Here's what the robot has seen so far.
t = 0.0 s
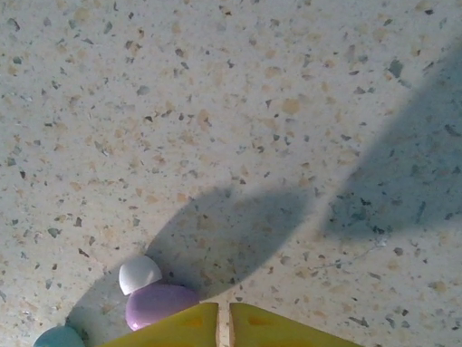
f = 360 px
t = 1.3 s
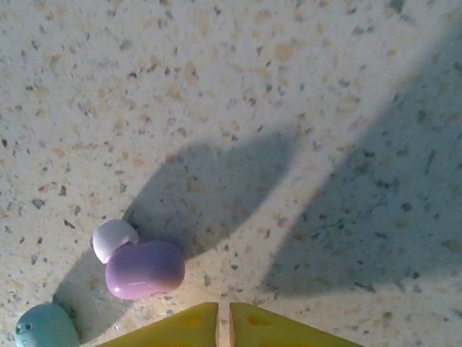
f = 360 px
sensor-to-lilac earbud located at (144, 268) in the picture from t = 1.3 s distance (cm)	8.9
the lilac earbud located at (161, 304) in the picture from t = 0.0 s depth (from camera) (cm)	9.9
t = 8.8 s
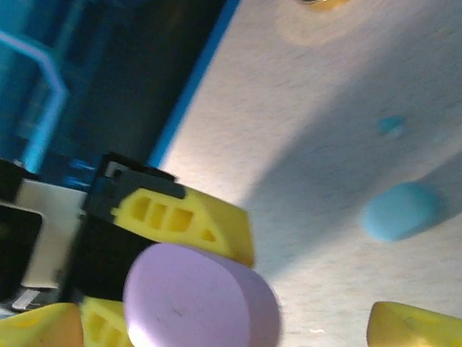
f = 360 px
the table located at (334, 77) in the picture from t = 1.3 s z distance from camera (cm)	8.8
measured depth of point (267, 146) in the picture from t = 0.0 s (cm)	9.8
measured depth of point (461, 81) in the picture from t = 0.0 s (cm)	8.9
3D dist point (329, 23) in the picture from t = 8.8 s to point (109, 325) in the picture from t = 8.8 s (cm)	44.7
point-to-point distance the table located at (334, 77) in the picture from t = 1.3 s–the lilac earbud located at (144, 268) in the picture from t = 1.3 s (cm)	6.7
